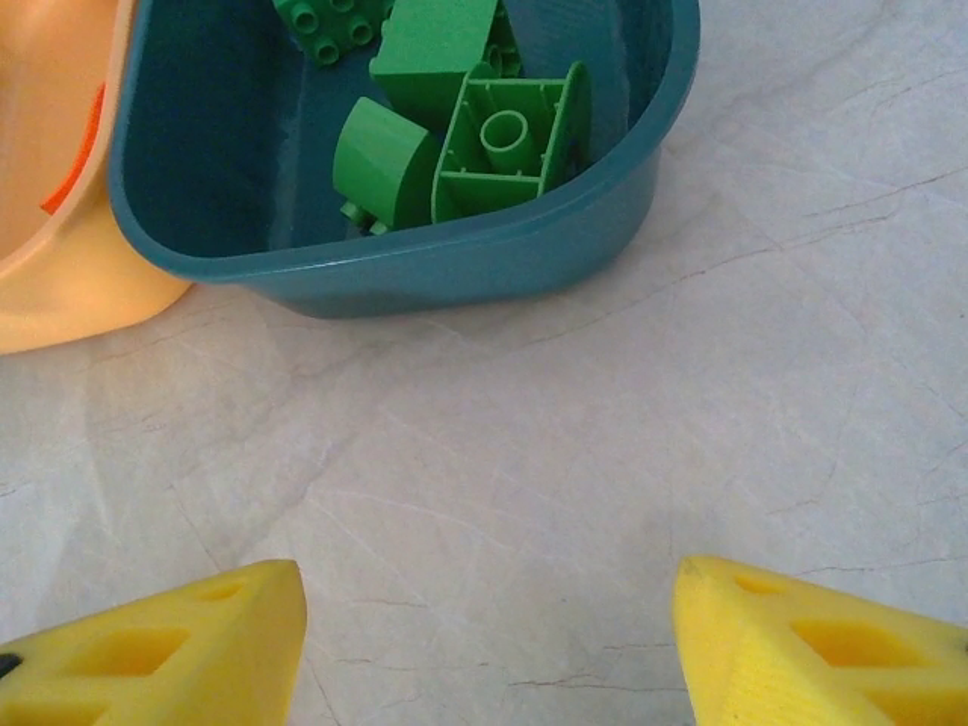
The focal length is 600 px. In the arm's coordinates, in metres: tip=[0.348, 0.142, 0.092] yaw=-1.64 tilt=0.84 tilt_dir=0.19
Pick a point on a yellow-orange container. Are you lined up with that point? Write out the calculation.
Yellow-orange container: pixel (76, 280)
Going straight down, the gripper lands at: (565, 583)
Error right in the picture ≈ -0.147 m
Error up in the picture ≈ 0.093 m
Picture right, in the arm's axes = (cos(yaw), sin(yaw)) = (cos(-1.64), sin(-1.64)) = (-0.069, -0.998)
Picture up, in the arm's axes = (-sin(yaw), cos(yaw)) = (0.998, -0.069)
Move = error right × picture right + error up × picture up = -0.147 × (-0.069, -0.998) + 0.093 × (0.998, -0.069) = (0.103, 0.140) m
Target = tip + move = (0.348, 0.142) + (0.103, 0.140) = (0.451, 0.282) m
Length of the move = √(0.103² + 0.140²) = 0.174 m
Lined up (within 0.02 m)? 0.174 ≥ 0.02, so no
